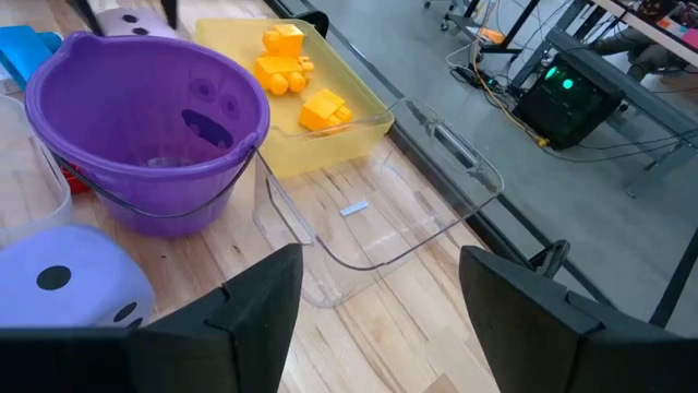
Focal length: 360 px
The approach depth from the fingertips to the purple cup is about 26.7 cm.
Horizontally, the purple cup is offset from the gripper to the left.
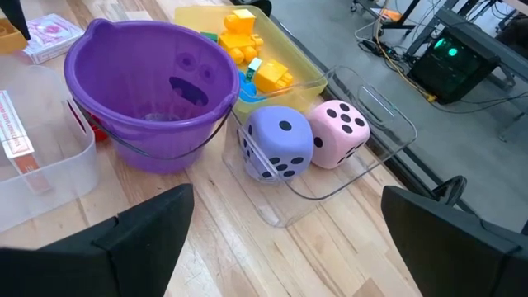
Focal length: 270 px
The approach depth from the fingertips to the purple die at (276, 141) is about 21.7 cm.
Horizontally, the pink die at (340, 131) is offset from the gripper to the right.
